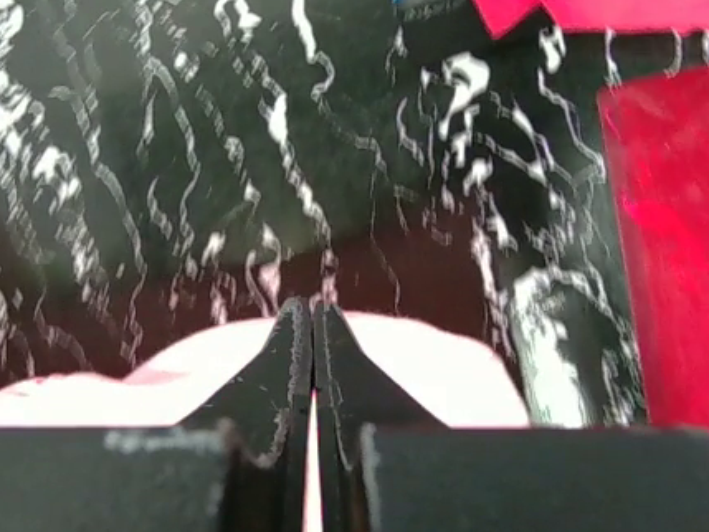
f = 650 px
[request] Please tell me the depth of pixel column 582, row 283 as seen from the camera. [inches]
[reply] 16 inches
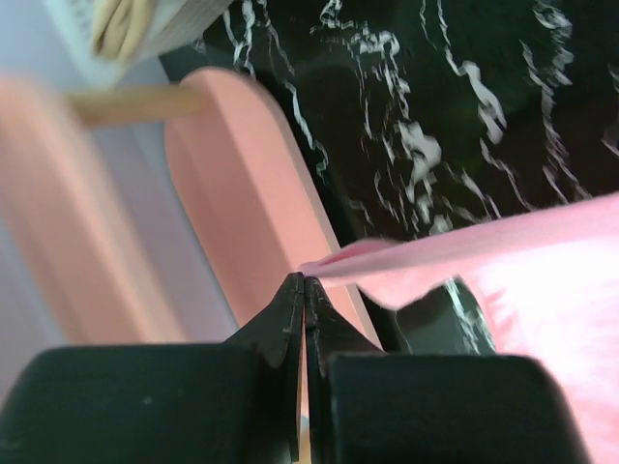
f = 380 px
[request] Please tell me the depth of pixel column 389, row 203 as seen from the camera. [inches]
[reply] 12 inches
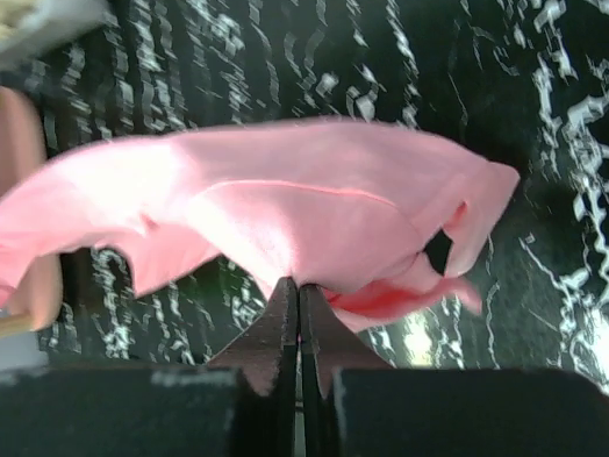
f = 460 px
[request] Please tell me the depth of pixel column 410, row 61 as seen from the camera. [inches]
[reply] 15 inches
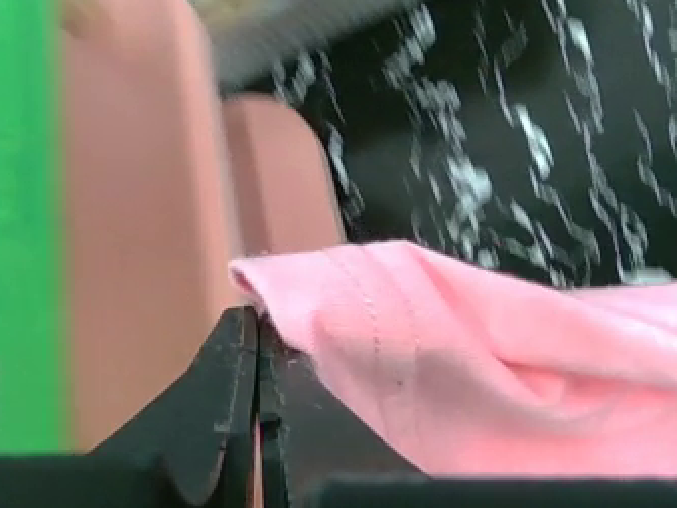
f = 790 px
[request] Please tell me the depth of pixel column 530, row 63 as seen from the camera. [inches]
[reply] 23 inches
